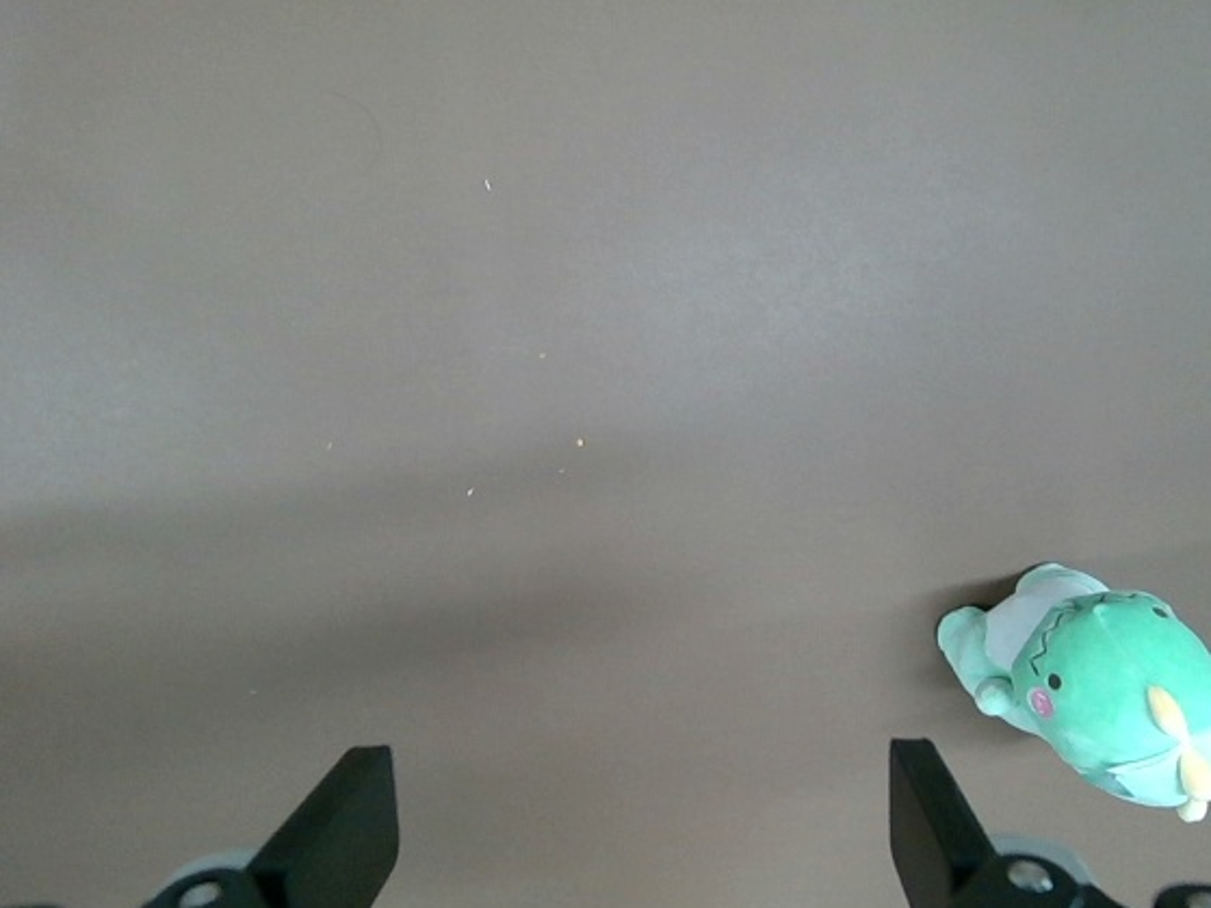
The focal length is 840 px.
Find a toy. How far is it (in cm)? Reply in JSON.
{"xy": [1101, 681], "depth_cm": 42.2}
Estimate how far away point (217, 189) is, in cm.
53.2
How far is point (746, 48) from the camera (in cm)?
53.6
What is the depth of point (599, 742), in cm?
58.8
